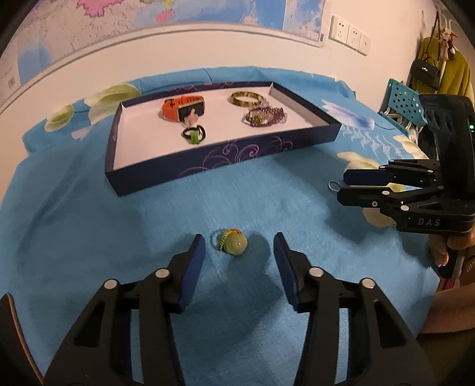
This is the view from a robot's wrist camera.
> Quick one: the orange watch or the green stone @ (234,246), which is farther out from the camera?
the orange watch
